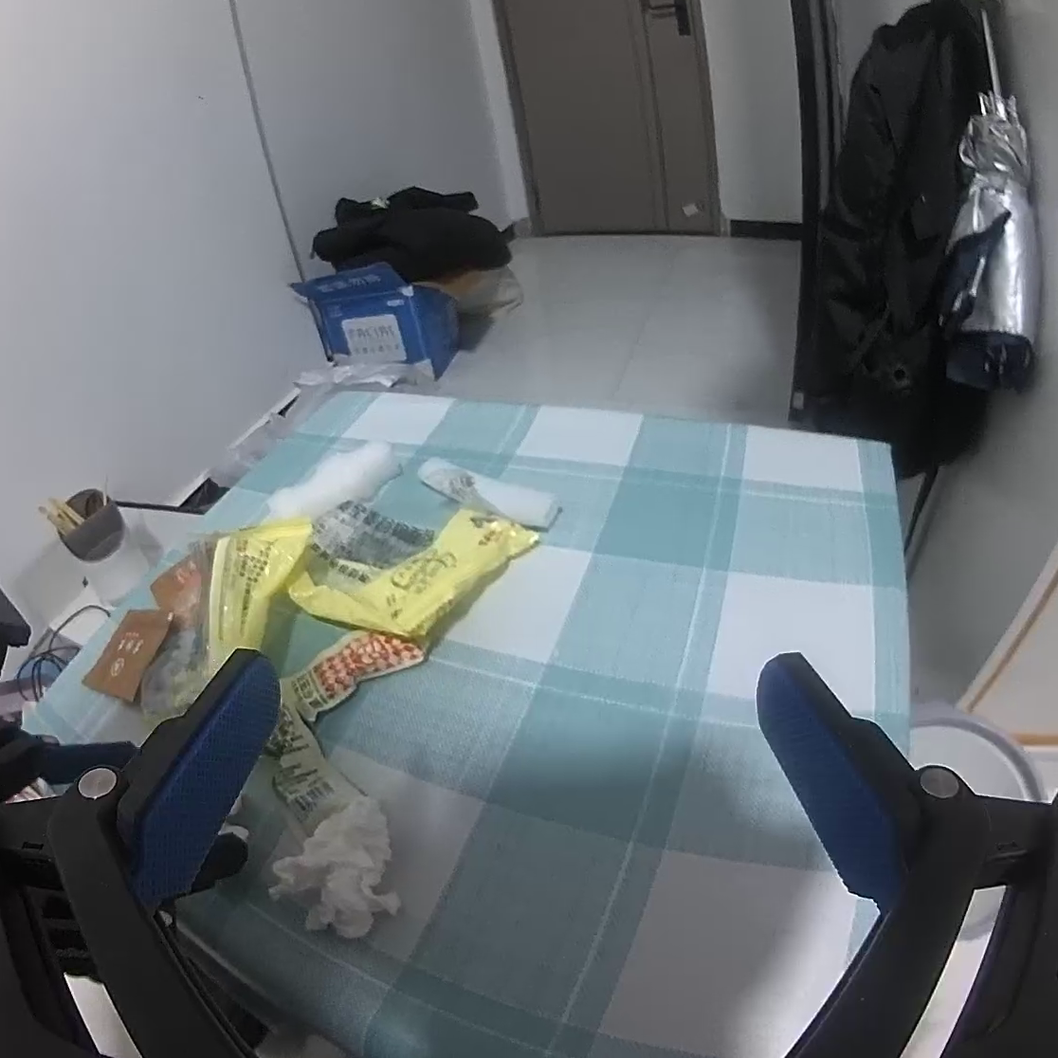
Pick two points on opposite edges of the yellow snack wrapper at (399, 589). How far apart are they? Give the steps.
Real size: about 11.7 cm
Endpoints: (322, 617), (538, 540)
Apparent size = sqrt((538 - 322)^2 + (617 - 540)^2) = 229 px
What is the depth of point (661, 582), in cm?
27.2
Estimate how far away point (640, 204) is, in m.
2.211
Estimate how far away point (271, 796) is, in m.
0.209
